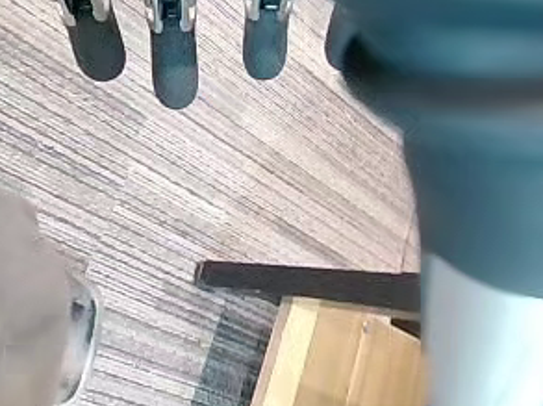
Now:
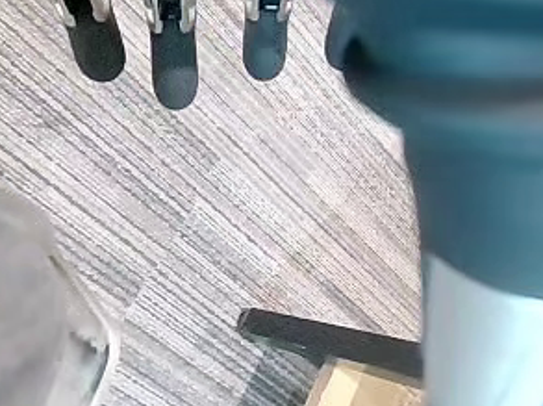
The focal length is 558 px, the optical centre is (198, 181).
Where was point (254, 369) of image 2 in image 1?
[219, 318]
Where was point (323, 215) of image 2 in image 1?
[262, 155]
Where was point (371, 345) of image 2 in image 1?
[319, 279]
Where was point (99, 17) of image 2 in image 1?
on the gripper
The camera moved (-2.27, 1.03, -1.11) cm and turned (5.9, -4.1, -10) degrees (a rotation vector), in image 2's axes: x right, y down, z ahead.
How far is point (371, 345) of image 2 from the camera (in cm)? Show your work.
Match in image 1: (319, 279)
Lens distortion: small
With the camera's turn undone = (319, 279) rotated by (-5.9, 4.1, 10) degrees = (340, 366)
Disparity in x = 340 - 371 = -31 px
Pixels from centre = 340 - 198 = 142 px
Depth = (focal length · move right - pixels from centre · move ahead) / disparity = (558 · (-2.27) - 142 · (-1.11)) / (-31) = (-1266.66 - (-157.62)) / (-31) = -1109.04 / (-31) = 35.8 cm
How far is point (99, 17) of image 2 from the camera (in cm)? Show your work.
Match in image 1: it moves with the camera, so can't triangulate
Depth ≈ 14.9 cm
